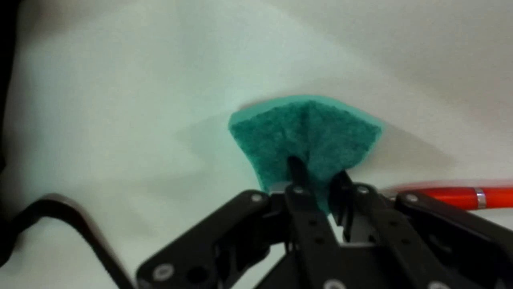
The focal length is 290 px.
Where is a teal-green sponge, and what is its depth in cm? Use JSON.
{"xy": [305, 127], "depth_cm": 15.9}
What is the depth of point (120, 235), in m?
0.239
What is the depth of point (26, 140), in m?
0.223
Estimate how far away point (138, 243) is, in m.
0.238
